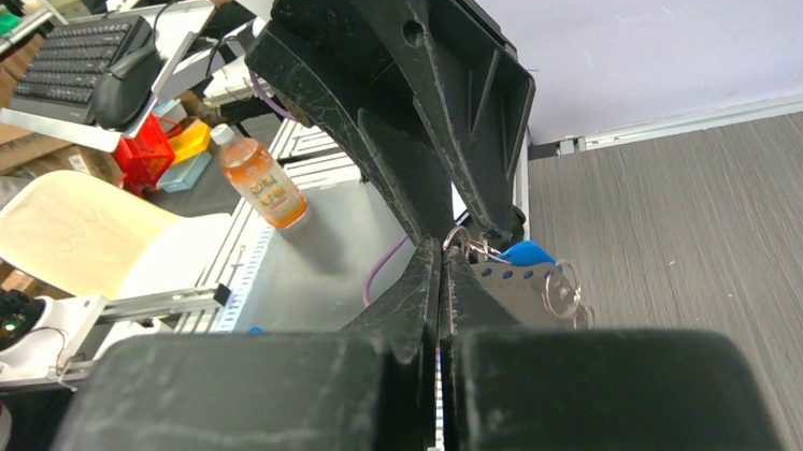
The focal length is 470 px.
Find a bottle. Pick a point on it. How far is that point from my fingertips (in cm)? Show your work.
Where the fingertips would meet: pixel (440, 255), depth ~ 14.9 cm
Bottle: pixel (257, 177), depth ~ 74.7 cm
Ahead = object depth - fingertip depth = 74.7 - 14.9 = 59.8 cm
Right of the fingertips ~ -30.7 cm
Down from the fingertips ~ -5.2 cm
Total distance = sqrt(ahead**2 + right**2 + down**2) = sqrt(59.8**2 + (-30.7)**2 + (-5.2)**2) = 67.4 cm
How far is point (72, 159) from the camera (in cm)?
232.8
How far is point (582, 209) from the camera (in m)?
0.646
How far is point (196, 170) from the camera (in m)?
2.679
